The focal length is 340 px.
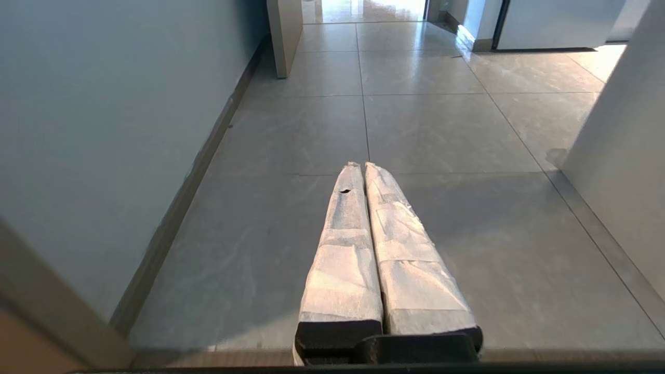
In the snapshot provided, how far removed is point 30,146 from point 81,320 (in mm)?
311

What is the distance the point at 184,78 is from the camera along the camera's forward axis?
109.2cm

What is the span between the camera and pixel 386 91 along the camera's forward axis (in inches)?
66.42

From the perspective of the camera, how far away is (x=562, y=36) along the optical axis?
77.49 inches

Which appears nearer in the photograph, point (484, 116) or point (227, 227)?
point (227, 227)

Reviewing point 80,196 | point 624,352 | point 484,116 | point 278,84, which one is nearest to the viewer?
point 80,196

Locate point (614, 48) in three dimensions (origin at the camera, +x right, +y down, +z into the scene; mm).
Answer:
(1723, -887, 2041)

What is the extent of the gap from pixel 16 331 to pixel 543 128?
168.9cm

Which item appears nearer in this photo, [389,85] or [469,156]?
[469,156]

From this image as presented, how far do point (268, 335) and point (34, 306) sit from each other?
43.1 cm

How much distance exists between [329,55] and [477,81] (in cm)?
88.3

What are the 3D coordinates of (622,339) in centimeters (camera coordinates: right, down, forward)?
(64.1, 32.2, 74.2)

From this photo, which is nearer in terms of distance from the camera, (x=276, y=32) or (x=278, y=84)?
(x=276, y=32)

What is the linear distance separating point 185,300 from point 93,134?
437 mm

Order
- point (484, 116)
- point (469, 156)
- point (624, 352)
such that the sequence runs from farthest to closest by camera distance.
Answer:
point (484, 116)
point (469, 156)
point (624, 352)

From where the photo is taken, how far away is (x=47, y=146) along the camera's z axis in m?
0.587

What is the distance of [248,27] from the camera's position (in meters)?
1.832

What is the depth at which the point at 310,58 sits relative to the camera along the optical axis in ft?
6.760

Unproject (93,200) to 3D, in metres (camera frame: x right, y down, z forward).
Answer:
(-0.492, 0.015, 0.697)

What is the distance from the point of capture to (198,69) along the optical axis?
1.200 metres

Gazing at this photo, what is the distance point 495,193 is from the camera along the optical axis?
3.623 ft

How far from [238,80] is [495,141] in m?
1.207

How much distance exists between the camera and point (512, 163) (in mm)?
1225
